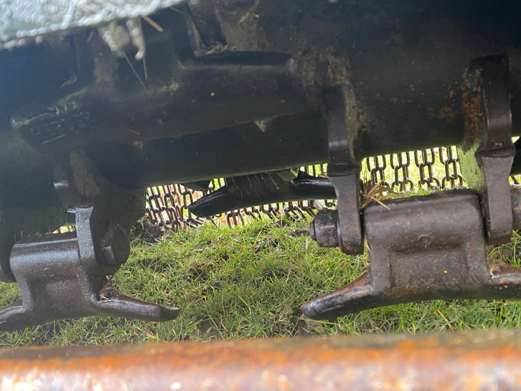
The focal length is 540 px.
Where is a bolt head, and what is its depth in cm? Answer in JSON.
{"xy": [325, 228], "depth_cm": 36.9}
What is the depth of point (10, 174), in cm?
43.9
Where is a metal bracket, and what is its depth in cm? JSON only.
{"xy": [489, 143], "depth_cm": 34.7}
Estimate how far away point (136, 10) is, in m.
0.252
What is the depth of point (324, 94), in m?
0.374
